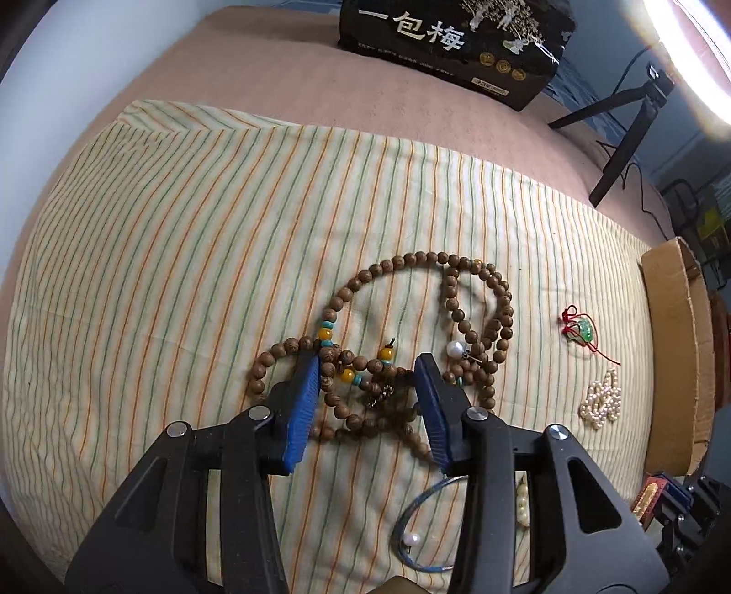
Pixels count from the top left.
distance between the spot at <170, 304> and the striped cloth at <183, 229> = 4.1 centimeters
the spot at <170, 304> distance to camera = 11.0 centimeters
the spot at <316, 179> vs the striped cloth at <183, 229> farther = The spot at <316, 179>
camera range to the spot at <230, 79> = 17.3 centimeters
